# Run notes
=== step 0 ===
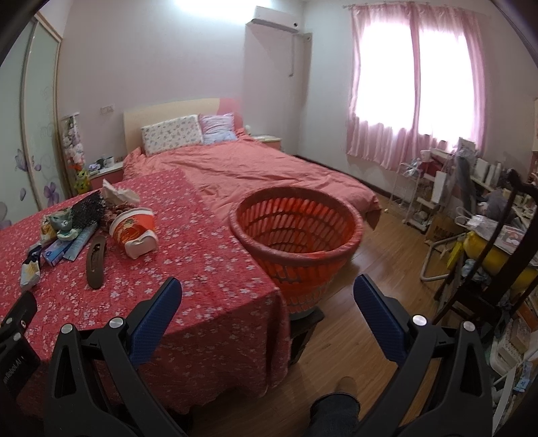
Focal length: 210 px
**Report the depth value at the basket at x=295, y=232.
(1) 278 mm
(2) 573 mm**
2

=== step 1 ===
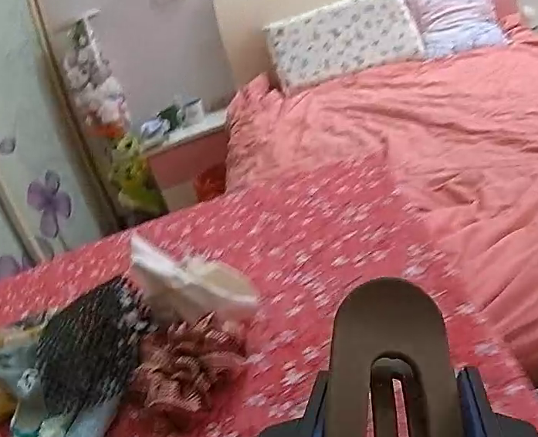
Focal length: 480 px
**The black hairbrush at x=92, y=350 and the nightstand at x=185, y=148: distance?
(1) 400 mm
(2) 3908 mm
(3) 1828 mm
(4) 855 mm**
3

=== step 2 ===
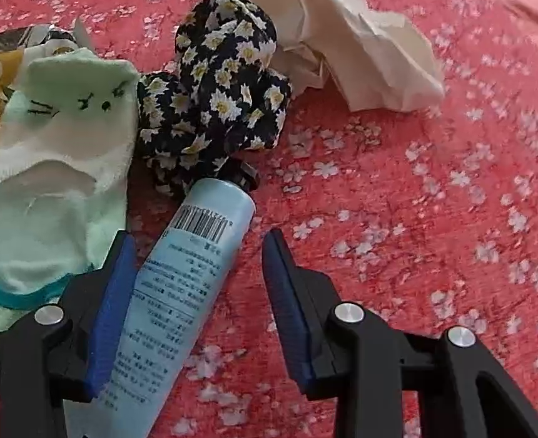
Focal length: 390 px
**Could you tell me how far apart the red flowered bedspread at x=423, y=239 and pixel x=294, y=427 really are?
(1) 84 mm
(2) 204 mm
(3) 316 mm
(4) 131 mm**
1

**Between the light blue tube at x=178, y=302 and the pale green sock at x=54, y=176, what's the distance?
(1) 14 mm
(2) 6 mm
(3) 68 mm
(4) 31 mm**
3

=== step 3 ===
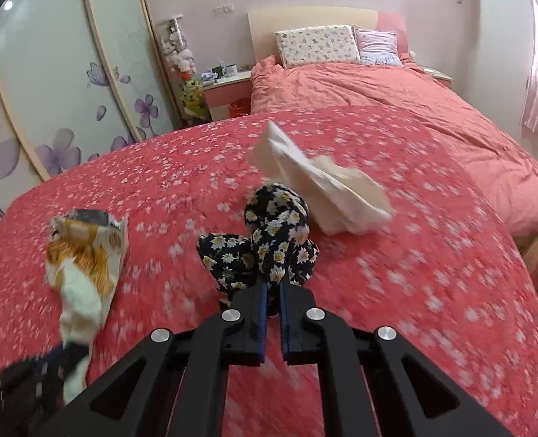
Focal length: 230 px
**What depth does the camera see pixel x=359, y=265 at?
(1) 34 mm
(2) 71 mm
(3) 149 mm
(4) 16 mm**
3

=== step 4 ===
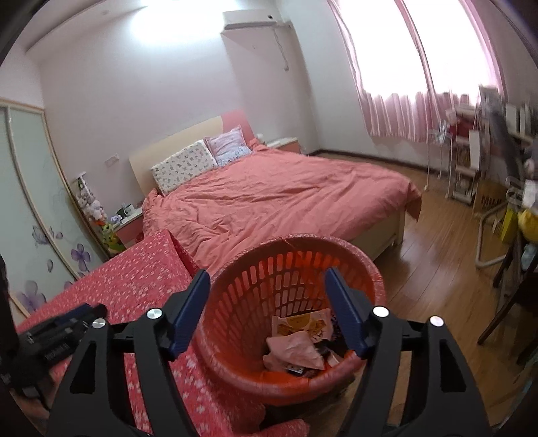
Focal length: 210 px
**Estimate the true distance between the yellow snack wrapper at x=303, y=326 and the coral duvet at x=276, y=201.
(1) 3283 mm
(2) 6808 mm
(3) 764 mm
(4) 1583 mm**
3

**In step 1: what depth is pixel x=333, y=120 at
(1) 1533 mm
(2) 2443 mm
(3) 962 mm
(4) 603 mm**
1

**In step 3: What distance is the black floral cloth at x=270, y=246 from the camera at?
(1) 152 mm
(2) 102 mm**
2

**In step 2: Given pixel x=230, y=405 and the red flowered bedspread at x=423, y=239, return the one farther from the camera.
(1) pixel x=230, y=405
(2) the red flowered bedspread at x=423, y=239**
2

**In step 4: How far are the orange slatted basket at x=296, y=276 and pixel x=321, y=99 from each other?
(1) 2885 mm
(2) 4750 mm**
1

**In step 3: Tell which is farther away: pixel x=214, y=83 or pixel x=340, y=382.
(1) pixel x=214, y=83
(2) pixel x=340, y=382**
1

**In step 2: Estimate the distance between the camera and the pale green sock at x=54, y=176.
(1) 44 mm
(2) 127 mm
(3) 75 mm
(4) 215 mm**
2

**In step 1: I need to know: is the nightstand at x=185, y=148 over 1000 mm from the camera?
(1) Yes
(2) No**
1

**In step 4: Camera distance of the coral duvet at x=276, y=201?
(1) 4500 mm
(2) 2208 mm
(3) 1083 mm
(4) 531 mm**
3

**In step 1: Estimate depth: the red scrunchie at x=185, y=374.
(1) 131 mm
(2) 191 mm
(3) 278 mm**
3

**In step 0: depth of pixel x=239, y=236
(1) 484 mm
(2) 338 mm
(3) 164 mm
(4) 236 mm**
2

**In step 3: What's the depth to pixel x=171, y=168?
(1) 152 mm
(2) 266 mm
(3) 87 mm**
2

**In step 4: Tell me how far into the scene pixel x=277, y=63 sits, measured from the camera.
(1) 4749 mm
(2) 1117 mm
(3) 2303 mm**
3

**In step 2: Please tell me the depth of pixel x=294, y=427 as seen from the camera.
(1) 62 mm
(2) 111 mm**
2

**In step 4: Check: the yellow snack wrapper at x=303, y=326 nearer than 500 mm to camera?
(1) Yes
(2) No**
1

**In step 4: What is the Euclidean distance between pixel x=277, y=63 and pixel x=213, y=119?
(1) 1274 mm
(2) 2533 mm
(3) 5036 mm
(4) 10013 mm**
1

